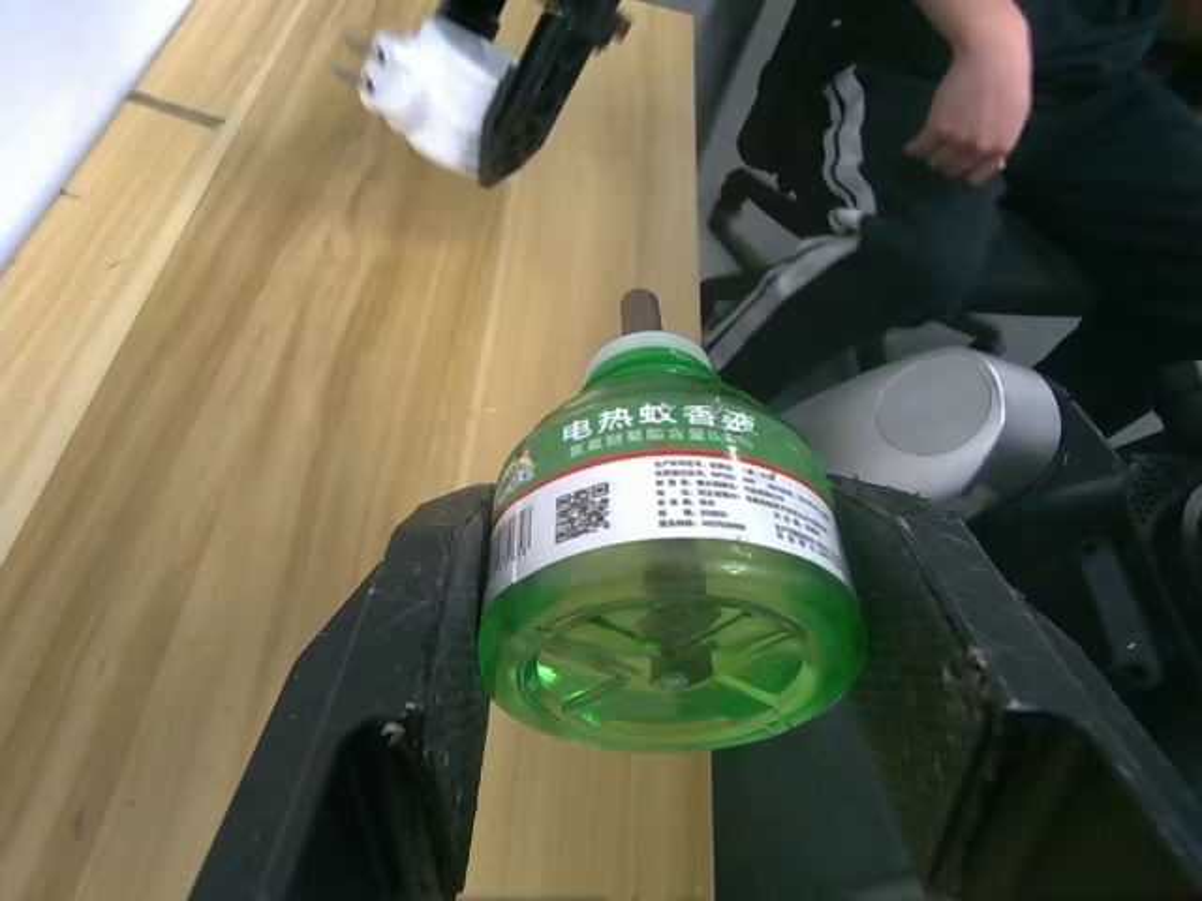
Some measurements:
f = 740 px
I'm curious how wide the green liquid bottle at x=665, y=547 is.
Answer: 1.8 in
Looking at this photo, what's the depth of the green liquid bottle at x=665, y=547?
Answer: 2.7 in
